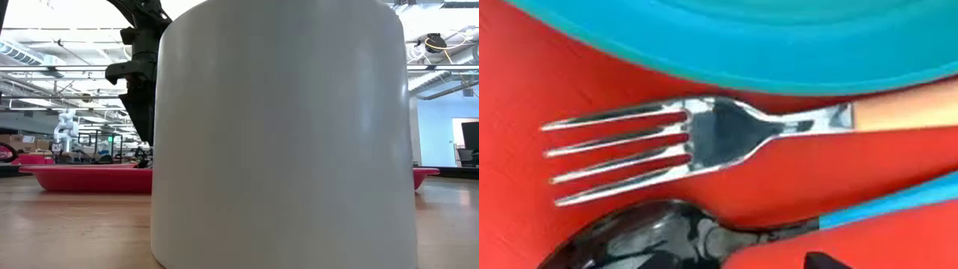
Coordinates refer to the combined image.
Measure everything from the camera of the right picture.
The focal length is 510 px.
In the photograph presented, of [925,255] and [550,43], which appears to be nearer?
[550,43]

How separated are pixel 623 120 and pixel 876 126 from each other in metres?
0.08

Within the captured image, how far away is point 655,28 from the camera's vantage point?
0.12m

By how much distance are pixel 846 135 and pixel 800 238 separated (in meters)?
0.04

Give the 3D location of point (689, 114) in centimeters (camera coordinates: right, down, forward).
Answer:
(-0.9, -0.6, 15.0)

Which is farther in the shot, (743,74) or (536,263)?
(536,263)

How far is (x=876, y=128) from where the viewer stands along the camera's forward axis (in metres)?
0.16

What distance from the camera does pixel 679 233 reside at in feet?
0.47

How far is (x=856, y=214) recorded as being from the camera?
162 millimetres

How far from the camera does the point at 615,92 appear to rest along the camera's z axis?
0.481ft

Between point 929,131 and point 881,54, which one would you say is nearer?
point 881,54

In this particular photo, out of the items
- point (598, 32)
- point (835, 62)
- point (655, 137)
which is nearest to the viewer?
point (598, 32)

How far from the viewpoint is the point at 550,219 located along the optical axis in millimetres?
144

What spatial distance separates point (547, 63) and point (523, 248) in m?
0.05

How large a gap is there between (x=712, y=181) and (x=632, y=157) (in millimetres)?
25

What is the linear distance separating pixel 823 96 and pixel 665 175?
5.3 cm

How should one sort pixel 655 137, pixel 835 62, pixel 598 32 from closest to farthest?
pixel 598 32 → pixel 835 62 → pixel 655 137

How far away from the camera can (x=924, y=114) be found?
0.16m

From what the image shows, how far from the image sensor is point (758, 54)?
0.12 m

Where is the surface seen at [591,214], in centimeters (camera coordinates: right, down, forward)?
(-3.7, 2.4, 14.7)

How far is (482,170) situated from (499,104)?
1.9 centimetres

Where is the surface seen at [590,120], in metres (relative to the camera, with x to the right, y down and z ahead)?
(-0.036, -0.004, 0.143)

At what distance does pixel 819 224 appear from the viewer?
0.16m
